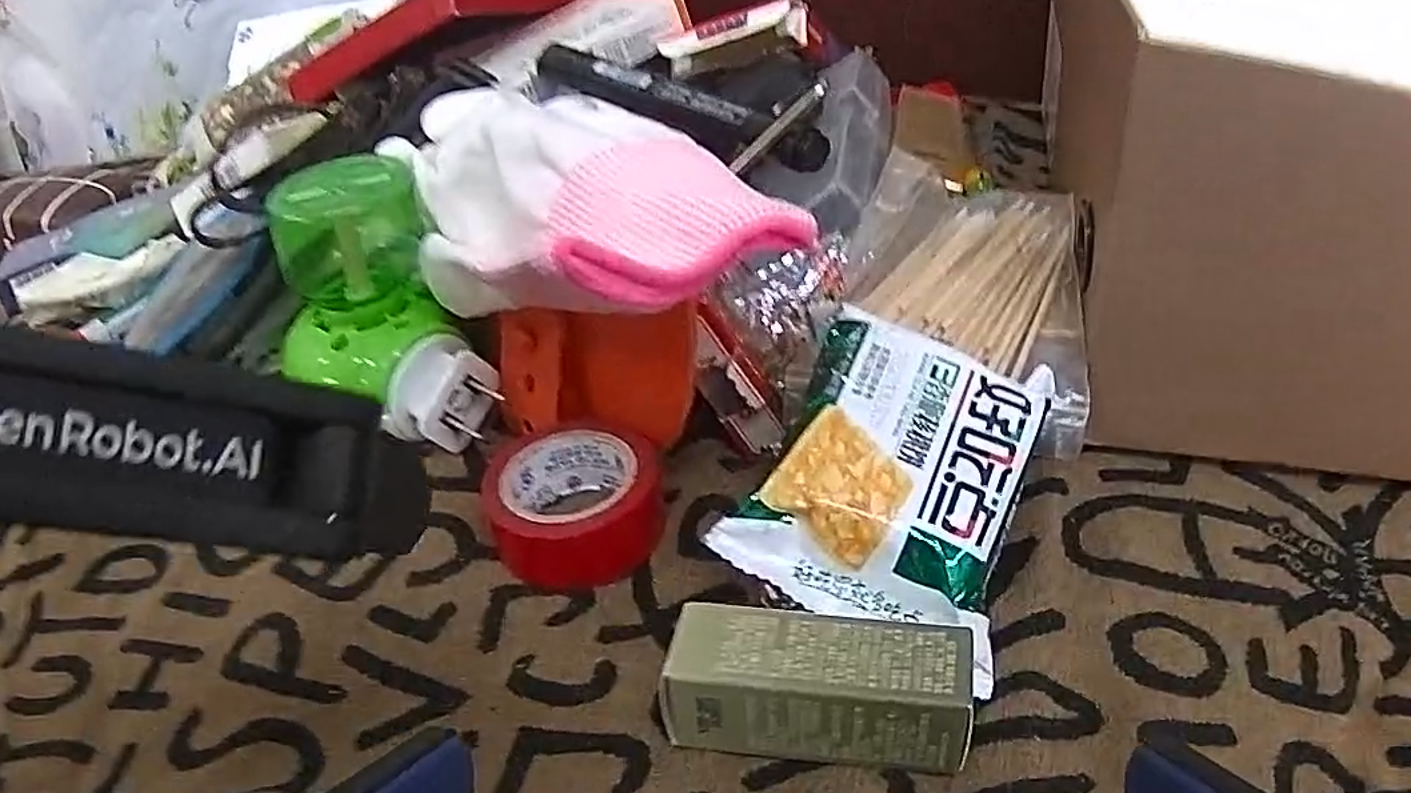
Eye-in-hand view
Prompt: Compare the depth of the cracker packet at [898, 491] and the small olive-green carton at [824, 691]; which is closer to the camera? Answer in JSON.
Response: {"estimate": "small olive-green carton"}

Prompt: gripper aperture needed for the small olive-green carton at [824, 691]? (in millimeters) Answer in JSON.
Response: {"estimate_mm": 29}

Prompt: How long is the small olive-green carton at [824, 691] from one end to the other? (in millimeters) Answer in JSON.
Response: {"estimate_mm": 59}

